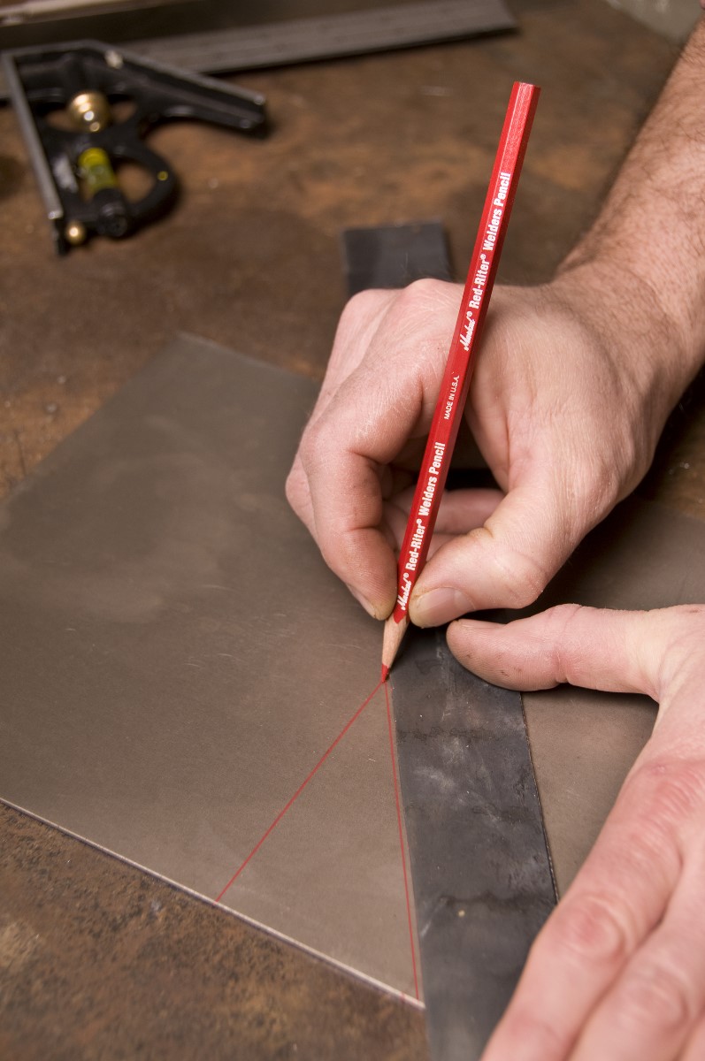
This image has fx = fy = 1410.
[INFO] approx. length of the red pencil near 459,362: 165 millimetres
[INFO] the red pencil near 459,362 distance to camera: 383 millimetres
